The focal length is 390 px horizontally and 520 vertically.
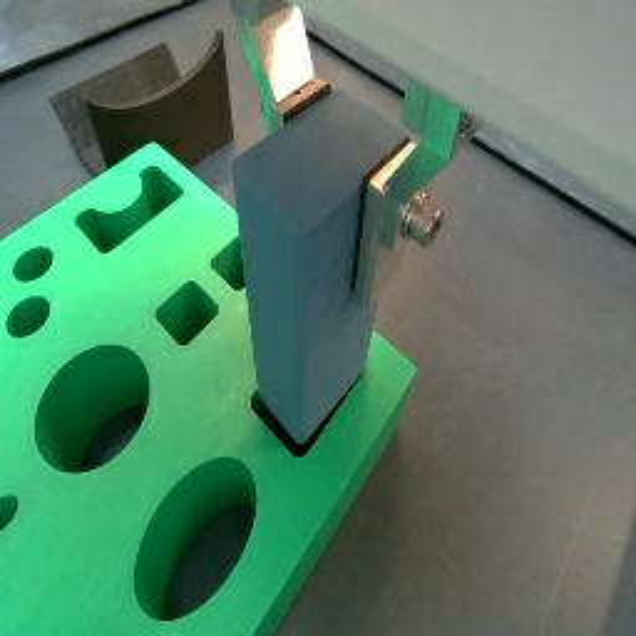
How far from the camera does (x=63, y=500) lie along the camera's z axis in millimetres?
165

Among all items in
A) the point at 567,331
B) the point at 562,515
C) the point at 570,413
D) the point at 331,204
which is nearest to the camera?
the point at 331,204

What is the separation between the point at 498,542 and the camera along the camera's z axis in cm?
21.0

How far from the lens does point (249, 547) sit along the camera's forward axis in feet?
0.520

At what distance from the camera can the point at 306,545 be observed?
0.525ft

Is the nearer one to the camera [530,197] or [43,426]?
[43,426]

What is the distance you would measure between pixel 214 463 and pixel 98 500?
1.96 inches

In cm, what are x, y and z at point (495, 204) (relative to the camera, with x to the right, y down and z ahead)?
(16.4, -7.7, 34.2)

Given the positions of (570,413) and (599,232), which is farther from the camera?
(599,232)

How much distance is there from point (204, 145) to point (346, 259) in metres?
0.277

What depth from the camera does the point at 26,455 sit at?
174mm

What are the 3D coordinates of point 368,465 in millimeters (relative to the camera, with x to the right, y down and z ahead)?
(31, 58, 206)

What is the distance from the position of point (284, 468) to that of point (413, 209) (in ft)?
0.345

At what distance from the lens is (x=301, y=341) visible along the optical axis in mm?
133

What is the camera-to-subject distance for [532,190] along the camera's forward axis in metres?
0.354

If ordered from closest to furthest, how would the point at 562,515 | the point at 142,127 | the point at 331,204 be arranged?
the point at 331,204
the point at 562,515
the point at 142,127

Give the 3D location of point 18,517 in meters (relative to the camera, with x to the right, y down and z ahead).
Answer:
(-0.122, 0.062, 0.161)

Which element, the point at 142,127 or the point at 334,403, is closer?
the point at 334,403

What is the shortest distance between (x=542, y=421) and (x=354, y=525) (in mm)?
133

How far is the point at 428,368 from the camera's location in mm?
261

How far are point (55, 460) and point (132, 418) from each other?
0.157 feet

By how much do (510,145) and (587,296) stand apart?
141 millimetres

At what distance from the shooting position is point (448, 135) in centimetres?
10.2
